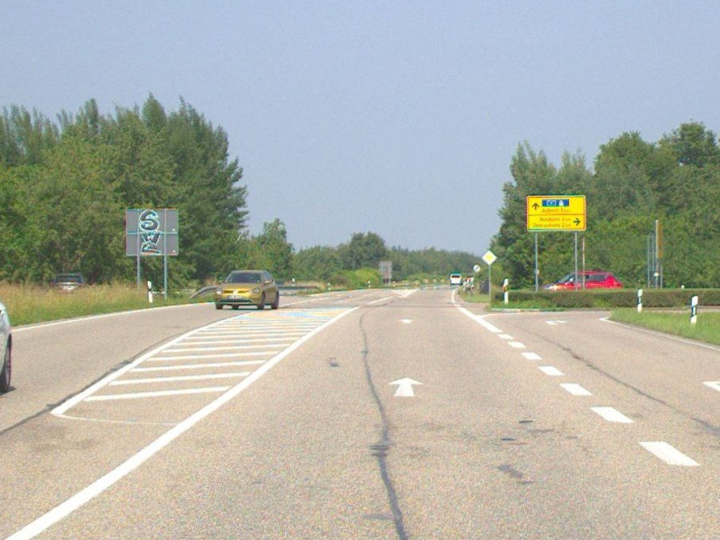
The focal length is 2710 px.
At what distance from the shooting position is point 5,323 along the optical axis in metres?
30.2

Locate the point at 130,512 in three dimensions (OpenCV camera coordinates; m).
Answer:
(-1.41, 1.48, 16.59)

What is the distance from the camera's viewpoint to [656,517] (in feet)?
53.1

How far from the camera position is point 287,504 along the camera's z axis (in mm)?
17274

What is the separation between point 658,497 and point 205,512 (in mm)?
3057

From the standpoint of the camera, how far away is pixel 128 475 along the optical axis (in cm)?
1945

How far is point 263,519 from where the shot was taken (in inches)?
633

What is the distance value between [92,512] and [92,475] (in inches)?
119

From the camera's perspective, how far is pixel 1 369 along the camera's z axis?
1171 inches

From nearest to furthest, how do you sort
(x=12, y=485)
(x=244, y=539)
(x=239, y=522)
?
(x=244, y=539) → (x=239, y=522) → (x=12, y=485)

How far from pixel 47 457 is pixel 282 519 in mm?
5488

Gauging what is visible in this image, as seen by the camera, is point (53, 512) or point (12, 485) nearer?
point (53, 512)

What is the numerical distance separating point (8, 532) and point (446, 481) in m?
4.51

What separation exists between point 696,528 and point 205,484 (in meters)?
4.41

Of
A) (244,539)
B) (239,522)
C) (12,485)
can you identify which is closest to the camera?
(244,539)

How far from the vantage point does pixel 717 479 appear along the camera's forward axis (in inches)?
758

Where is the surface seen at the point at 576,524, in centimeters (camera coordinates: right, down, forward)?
(127, 148, 1581)

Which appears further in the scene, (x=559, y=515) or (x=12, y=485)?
(x=12, y=485)

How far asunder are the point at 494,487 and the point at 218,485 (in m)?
1.92

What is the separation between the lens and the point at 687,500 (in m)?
17.5

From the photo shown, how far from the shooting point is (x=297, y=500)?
17.5 meters

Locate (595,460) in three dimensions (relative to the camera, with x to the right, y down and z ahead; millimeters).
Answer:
(1850, 1485, 21211)

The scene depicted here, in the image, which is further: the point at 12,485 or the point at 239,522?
the point at 12,485
